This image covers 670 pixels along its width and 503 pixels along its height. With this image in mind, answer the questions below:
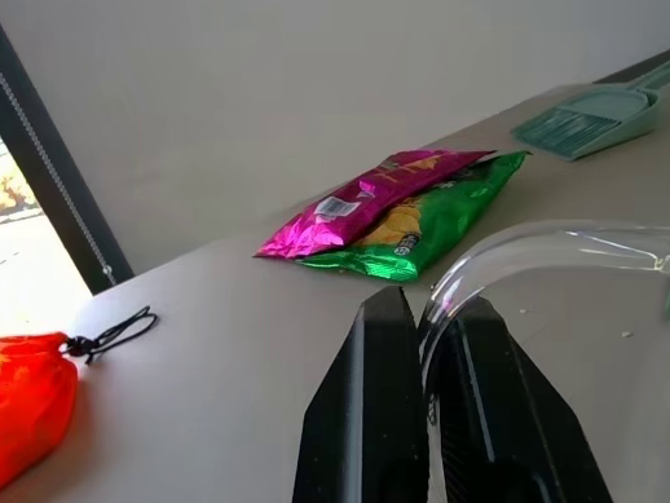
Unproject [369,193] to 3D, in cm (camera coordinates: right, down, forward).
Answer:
(3.1, -5.2, 45.8)

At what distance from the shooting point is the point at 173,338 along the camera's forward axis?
1.413 ft

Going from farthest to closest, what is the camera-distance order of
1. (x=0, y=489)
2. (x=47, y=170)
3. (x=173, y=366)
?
(x=47, y=170) → (x=173, y=366) → (x=0, y=489)

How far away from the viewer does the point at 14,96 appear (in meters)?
0.631

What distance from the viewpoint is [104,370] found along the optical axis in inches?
16.39

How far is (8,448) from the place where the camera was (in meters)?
0.301

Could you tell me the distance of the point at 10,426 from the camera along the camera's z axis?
0.305 meters

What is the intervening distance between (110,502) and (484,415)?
281 mm

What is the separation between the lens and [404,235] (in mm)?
398

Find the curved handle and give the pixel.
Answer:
[560,239]

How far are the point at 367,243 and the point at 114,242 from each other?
435 mm

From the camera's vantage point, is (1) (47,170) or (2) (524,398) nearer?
(2) (524,398)

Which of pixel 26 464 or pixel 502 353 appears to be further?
pixel 26 464

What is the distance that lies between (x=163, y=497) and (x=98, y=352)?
0.211 m

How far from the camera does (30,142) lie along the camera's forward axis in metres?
0.649

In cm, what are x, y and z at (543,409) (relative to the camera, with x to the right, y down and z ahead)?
(2.7, 2.0, 6.3)

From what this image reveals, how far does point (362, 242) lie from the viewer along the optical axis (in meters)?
0.420

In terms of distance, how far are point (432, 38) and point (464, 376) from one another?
836 mm
